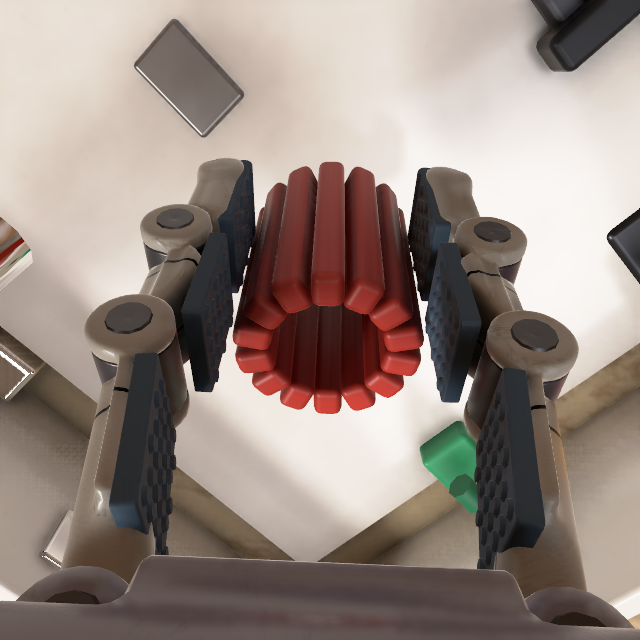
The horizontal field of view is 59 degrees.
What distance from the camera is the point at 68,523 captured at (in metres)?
0.248

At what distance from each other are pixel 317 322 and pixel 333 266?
0.141 ft

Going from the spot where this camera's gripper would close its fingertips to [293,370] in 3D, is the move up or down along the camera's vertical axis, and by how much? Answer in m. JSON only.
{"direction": "down", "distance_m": 0.032}

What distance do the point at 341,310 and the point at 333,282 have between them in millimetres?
47

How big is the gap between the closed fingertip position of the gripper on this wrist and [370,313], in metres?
0.025

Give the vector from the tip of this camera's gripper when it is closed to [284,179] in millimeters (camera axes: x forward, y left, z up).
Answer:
(88, 17, 36)

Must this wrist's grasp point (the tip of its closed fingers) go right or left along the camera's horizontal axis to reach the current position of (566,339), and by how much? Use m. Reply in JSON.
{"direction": "right", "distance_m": 0.039}

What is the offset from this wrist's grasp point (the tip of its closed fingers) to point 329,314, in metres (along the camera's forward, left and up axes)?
(0.022, 0.000, -0.018)

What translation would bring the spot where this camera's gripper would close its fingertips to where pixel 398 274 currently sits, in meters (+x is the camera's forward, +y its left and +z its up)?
(-0.012, -0.015, -0.010)

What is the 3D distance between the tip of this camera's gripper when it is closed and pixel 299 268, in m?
0.021

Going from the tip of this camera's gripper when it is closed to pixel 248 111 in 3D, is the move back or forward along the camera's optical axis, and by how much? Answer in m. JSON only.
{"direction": "forward", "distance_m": 0.078}

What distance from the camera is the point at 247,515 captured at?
0.298m

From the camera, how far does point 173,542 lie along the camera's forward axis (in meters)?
0.292

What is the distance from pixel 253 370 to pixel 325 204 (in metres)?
0.044

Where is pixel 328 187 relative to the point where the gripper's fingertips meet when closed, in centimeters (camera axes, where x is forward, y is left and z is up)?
(0.6, 0.1, 1.4)

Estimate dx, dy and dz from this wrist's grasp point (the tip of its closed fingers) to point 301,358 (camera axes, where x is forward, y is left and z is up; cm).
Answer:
(0.6, 0.8, -3.0)

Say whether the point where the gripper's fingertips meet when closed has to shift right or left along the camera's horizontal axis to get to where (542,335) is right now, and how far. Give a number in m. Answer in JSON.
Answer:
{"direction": "right", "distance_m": 0.034}

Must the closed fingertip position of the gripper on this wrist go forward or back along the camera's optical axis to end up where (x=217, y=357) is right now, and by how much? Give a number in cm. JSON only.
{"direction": "back", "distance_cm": 2.3}

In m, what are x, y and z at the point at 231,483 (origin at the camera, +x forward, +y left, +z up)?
(0.290, 0.045, -0.083)

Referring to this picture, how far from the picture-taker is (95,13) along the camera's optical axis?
20.4 cm
